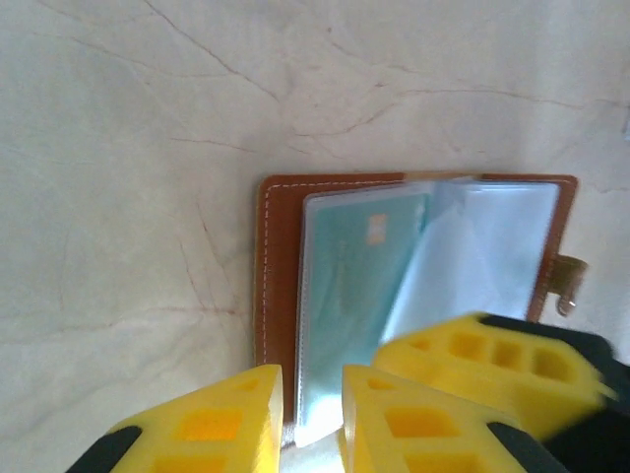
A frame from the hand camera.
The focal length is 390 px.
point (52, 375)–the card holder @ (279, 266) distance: 6.9 centimetres
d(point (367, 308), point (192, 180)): 7.8 centimetres
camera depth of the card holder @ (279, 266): 12.5 centimetres
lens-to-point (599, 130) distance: 21.4 centimetres
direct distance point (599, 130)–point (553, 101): 5.5 centimetres
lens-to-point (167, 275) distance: 11.1 centimetres
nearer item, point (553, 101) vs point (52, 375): Point (52, 375)
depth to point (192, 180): 10.6 centimetres
